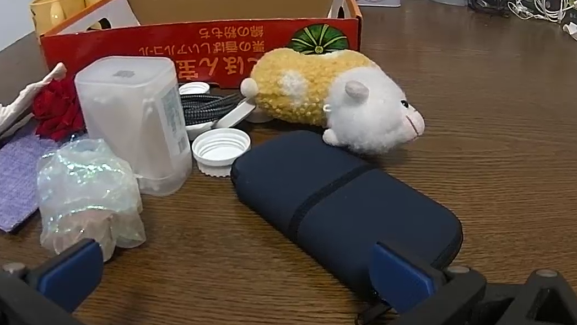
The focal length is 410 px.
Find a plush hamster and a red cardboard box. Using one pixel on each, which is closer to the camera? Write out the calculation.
Plush hamster: pixel (341, 92), depth ~ 24.4 cm
Red cardboard box: pixel (213, 27), depth ~ 35.9 cm
Depths: 24.4 < 35.9
Closer to the camera: plush hamster
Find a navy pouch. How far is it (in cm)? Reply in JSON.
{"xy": [333, 202], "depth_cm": 20.9}
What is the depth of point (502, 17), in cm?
59.9
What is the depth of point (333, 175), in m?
0.226
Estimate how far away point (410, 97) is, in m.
0.360
